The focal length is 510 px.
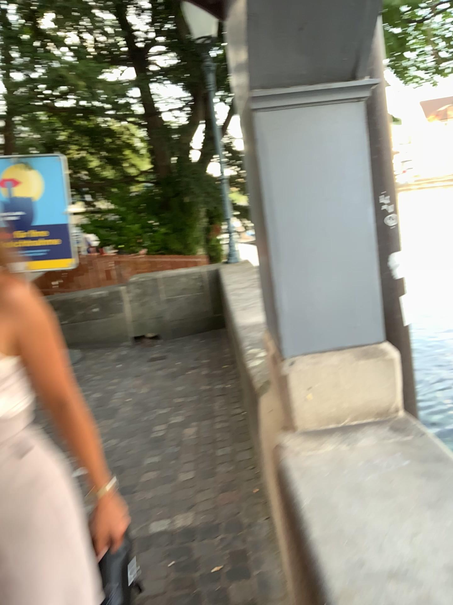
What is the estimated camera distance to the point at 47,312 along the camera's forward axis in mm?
1004

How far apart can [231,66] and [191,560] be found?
5.96 feet

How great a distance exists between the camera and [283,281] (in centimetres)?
144

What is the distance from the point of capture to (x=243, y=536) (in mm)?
2141

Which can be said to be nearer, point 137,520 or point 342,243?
point 342,243

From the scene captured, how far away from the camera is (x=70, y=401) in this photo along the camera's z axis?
104 cm

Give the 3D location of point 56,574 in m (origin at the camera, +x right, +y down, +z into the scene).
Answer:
(-0.32, 0.51, 0.95)

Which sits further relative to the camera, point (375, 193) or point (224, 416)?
point (224, 416)

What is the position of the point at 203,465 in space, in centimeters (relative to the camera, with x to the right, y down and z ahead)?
(-14, 91, 280)

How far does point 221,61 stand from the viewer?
1781 millimetres

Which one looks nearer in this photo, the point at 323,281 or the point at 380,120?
the point at 323,281

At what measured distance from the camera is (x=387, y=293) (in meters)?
1.72

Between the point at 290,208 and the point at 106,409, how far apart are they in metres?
3.02

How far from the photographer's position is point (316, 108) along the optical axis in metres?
1.36

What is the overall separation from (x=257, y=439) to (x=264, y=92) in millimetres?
1397

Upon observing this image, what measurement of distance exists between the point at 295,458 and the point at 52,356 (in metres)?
0.71

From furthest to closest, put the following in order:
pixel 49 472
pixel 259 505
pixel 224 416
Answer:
pixel 224 416 > pixel 259 505 > pixel 49 472

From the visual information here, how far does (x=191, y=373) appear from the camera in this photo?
455cm

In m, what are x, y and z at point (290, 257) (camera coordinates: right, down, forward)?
(0.18, -0.12, 1.44)

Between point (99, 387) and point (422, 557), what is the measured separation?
3.94 metres

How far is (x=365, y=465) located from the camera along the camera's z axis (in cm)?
127

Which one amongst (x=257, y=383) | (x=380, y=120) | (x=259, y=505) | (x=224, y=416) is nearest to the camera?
(x=380, y=120)

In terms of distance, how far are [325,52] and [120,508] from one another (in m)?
1.20
